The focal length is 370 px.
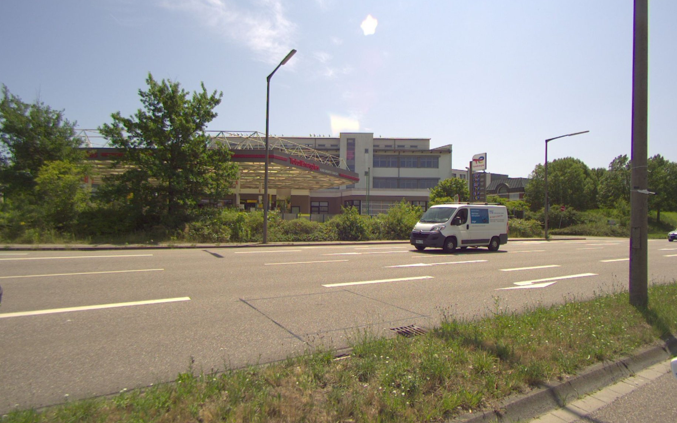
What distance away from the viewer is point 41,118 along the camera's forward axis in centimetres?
2126

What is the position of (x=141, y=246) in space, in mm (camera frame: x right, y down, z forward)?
(-8494, 1431, 15623)

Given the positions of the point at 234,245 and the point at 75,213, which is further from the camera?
the point at 75,213

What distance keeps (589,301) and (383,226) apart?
64.5 feet

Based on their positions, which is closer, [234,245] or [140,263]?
[140,263]

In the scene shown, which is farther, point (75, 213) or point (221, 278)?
point (75, 213)

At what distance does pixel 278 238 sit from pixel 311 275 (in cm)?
1249

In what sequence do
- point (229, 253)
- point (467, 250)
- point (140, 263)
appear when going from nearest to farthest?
point (140, 263)
point (229, 253)
point (467, 250)

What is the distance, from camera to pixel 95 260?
400 inches

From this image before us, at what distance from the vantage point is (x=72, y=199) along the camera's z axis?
18923 mm

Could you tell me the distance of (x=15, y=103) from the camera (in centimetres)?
2078

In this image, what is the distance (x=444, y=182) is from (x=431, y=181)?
49.4ft

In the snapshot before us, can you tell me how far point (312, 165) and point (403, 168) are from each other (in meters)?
40.5

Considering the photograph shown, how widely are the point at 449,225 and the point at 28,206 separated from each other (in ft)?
68.3

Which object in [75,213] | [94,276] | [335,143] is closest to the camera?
[94,276]

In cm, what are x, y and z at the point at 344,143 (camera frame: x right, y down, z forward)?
(112, -1205, 6703)

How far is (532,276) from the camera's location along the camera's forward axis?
9.18m

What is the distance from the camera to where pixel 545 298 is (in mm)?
6605

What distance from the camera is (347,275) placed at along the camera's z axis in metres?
8.81

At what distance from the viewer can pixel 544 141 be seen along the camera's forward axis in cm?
3339

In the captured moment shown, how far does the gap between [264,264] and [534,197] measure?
64.6m

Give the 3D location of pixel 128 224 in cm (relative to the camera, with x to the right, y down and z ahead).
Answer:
(-1135, 68, 1964)

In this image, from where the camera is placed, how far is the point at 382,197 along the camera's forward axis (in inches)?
1709
